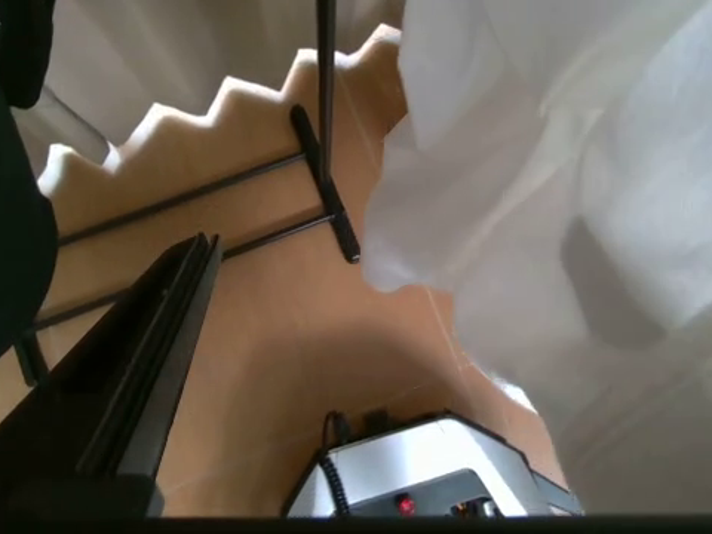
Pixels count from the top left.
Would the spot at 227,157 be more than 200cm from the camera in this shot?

Nope

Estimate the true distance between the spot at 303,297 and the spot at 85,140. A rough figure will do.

57cm

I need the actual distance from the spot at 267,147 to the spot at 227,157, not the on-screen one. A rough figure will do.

10cm

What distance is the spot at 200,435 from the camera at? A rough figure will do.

106cm

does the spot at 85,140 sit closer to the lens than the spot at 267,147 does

Yep

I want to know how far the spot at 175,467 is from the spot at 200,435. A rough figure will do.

8cm

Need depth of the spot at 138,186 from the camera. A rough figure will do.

113cm

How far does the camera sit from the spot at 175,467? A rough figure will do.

103cm

